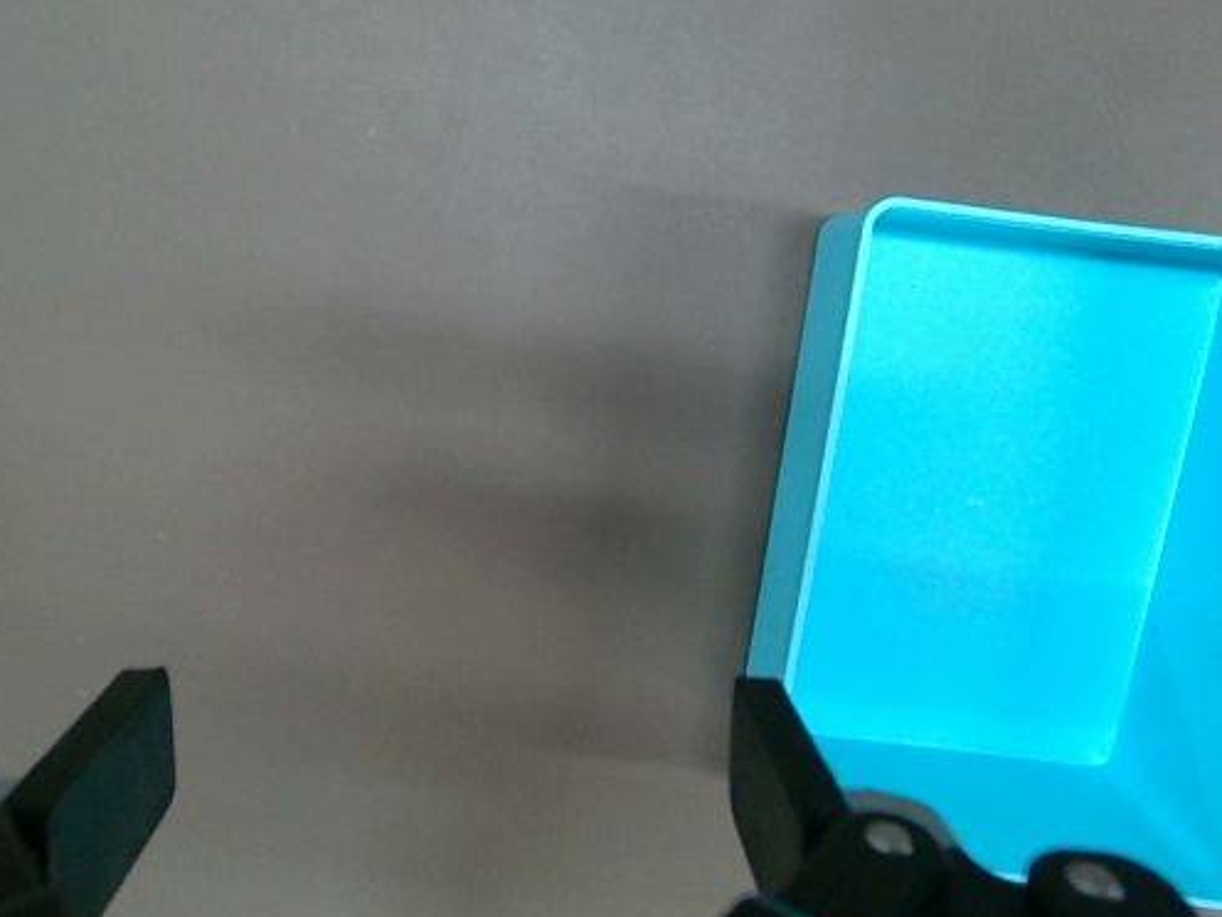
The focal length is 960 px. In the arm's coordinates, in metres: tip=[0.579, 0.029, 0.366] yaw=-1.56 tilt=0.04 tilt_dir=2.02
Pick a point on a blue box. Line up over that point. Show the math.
Blue box: pixel (811, 472)
Going straight down, the gripper lands at: (522, 372)
Error right in the image: about 0.140 m
Error up in the image: about -0.038 m
Image right, in the arm's axes = (cos(yaw), sin(yaw)) = (cos(-1.56), sin(-1.56)) = (0.011, -1.000)
Image up, in the arm's axes = (-sin(yaw), cos(yaw)) = (1.000, 0.011)
Move = error right * image right + error up * image up = 0.140 * (0.011, -1.000) + (-0.038) * (1.000, 0.011) = (-0.036, -0.140) m
Goal = tip + move = (0.579, 0.029) + (-0.036, -0.140) = (0.543, -0.111) m
Length of the move = sqrt((-0.036)^2 + (-0.140)^2) = 0.145 m
Lined up before the move (within 0.02 m)? 0.145 >= 0.02, so no
